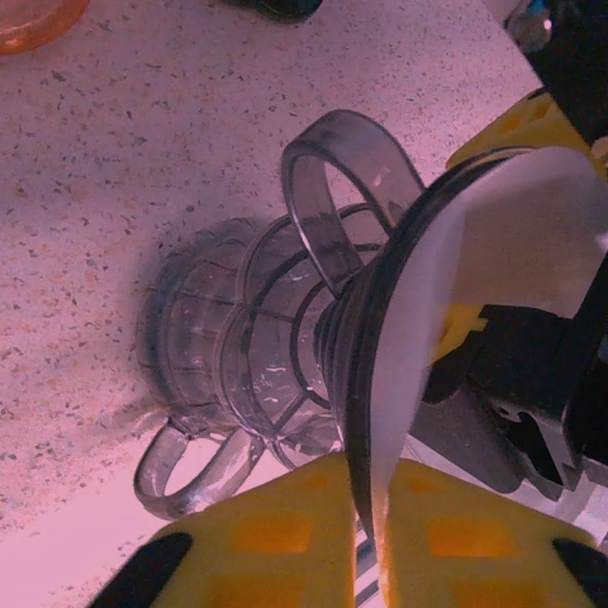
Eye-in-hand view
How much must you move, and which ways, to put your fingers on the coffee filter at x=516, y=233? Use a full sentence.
The three-part move needed to put the fingertips on the coffee filter at x=516, y=233 is 3.0 centimeters to the right, 3.9 centimeters up and 3.1 centimeters forward.
